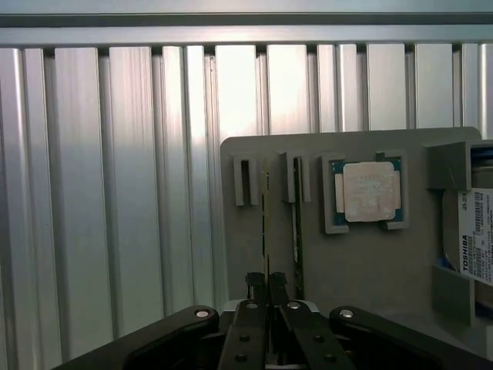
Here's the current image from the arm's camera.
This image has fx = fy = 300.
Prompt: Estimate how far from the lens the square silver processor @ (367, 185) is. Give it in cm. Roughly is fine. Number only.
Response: 22

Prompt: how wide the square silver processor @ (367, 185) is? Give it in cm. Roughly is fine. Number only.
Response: 5

